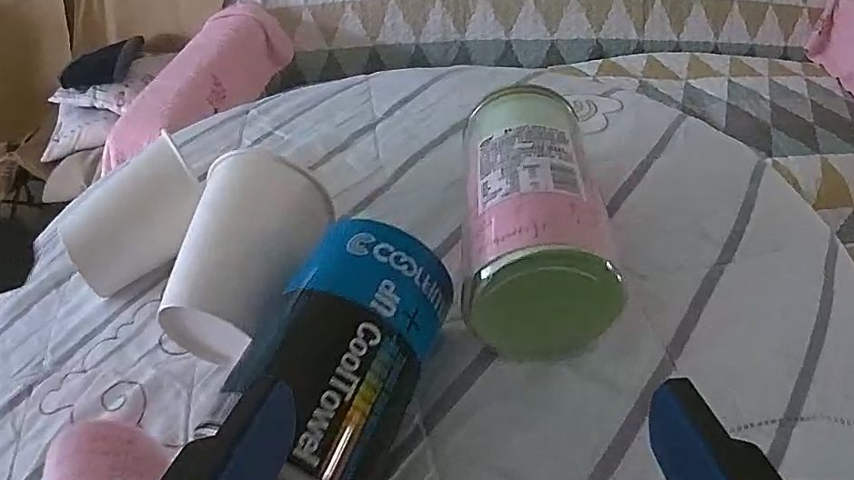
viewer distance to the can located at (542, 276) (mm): 206
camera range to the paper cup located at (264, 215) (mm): 242
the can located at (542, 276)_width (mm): 60
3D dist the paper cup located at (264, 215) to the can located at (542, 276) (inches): 5
